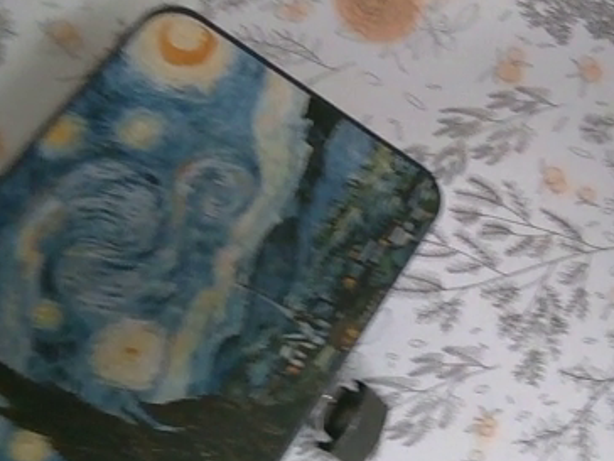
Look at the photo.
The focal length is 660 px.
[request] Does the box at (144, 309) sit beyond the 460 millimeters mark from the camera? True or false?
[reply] False.
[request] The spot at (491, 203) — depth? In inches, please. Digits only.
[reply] 12.7
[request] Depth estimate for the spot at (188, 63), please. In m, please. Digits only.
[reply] 0.244
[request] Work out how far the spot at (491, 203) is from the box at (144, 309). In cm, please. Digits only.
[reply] 18.3
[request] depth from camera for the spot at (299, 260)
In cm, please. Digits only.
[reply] 22.7
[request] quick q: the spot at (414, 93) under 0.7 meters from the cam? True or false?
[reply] True.
